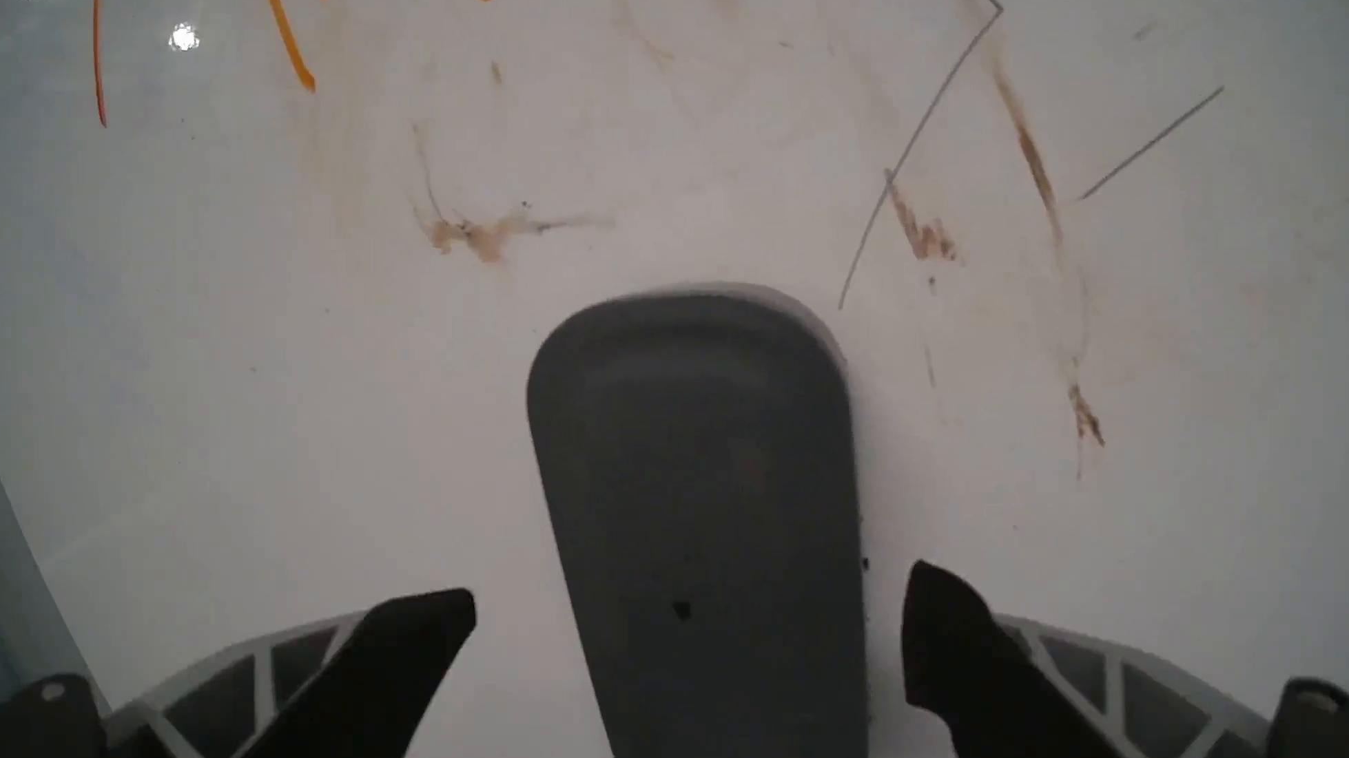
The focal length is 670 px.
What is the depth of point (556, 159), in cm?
12.5
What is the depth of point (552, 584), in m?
0.166
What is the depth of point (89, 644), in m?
0.266
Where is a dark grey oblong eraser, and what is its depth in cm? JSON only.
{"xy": [691, 425], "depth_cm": 11.4}
